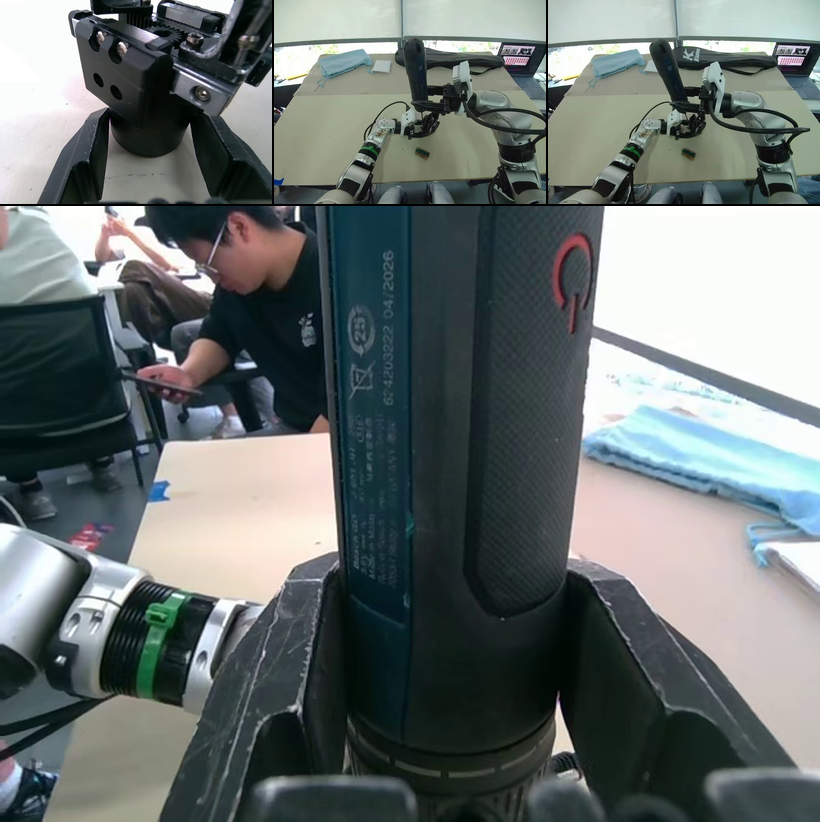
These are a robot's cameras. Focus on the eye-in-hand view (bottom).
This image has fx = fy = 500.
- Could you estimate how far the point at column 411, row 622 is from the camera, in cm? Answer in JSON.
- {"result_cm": 7.0}
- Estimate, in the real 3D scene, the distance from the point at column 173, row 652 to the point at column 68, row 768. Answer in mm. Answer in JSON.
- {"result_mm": 120}
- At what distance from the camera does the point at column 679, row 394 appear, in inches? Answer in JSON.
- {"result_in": 35.2}
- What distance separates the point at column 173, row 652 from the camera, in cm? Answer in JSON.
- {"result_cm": 23.0}
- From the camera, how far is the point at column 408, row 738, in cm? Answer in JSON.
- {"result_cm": 7.7}
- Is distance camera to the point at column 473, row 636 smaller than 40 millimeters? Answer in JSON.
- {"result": false}
